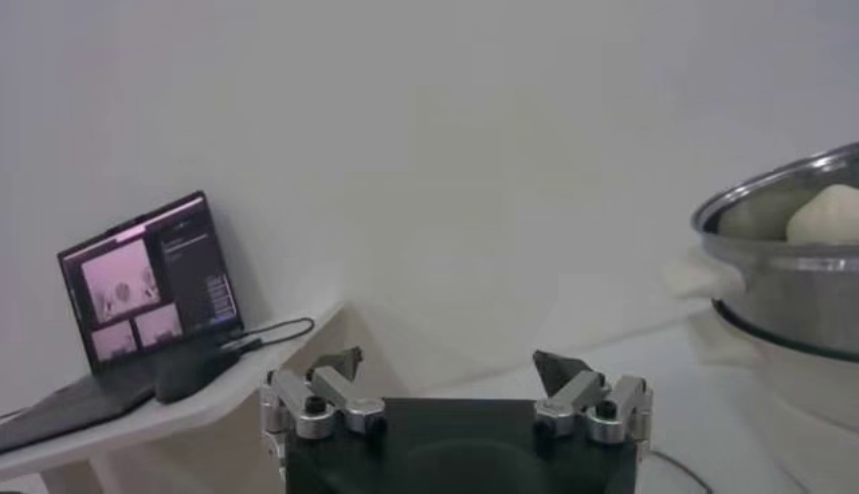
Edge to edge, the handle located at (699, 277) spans 0.057 m.
